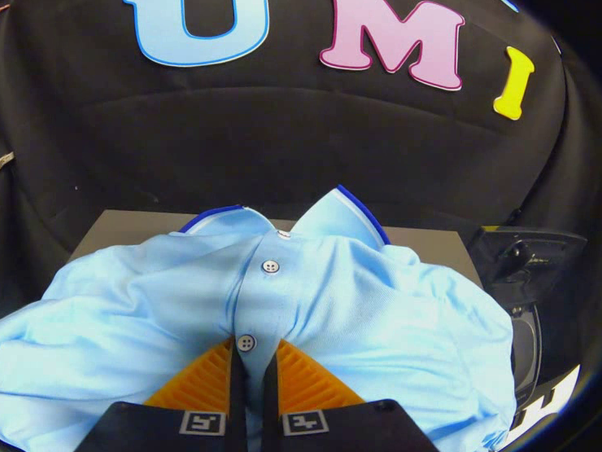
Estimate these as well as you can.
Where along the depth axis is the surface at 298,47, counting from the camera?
About 44.9 centimeters
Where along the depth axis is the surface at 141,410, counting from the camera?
About 5.3 centimeters
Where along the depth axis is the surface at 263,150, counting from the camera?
About 62.6 centimeters
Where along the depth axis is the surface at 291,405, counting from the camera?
About 7.6 centimeters
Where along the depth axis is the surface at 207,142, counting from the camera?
About 58.6 centimeters
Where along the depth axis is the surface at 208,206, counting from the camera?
About 73.0 centimeters
